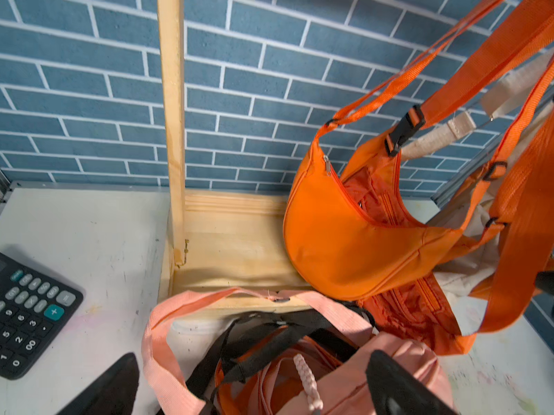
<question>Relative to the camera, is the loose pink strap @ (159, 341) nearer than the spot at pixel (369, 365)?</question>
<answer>Nope.</answer>
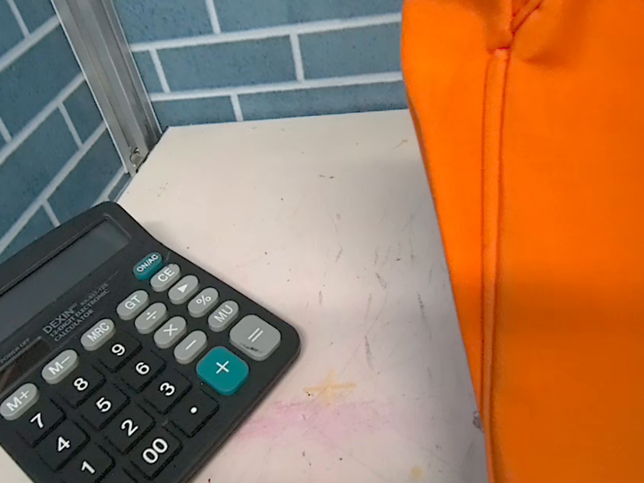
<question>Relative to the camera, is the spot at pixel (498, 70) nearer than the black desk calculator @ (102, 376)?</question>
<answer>Yep.</answer>
